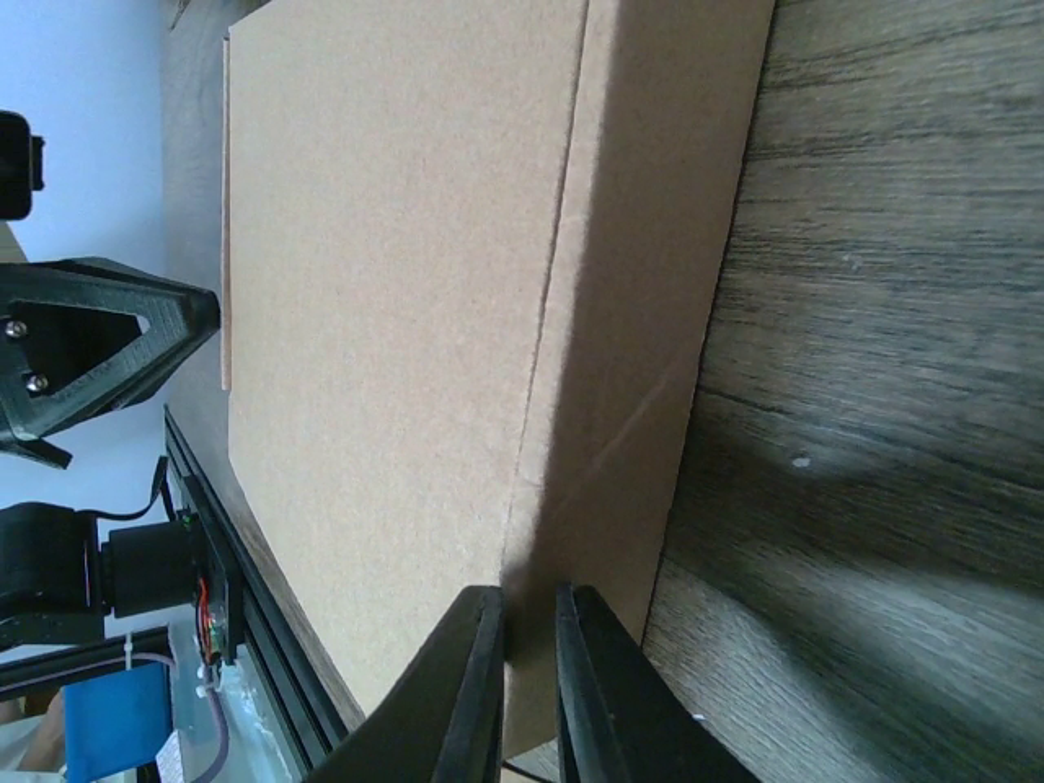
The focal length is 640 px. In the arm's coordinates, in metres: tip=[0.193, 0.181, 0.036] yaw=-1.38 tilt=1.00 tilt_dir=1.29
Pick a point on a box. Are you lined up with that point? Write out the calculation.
Box: pixel (483, 188)
Going straight down, the gripper lands at: (529, 621)
Offset right in the picture ≈ -0.004 m
Offset up in the picture ≈ 0.064 m
Picture right, in the arm's axes = (cos(yaw), sin(yaw)) = (cos(-1.38), sin(-1.38)) = (0.190, -0.982)
Picture up, in the arm's axes = (-sin(yaw), cos(yaw)) = (0.982, 0.190)
Move = offset right × picture right + offset up × picture up = -0.004 × (0.190, -0.982) + 0.064 × (0.982, 0.190) = (0.062, 0.016) m
Goal = tip + move = (0.193, 0.181) + (0.062, 0.016) = (0.255, 0.197) m
Length of the move = √(0.062² + 0.016²) = 0.064 m
Lined up (within 0.02 m)? 0.064 ≥ 0.02, so no
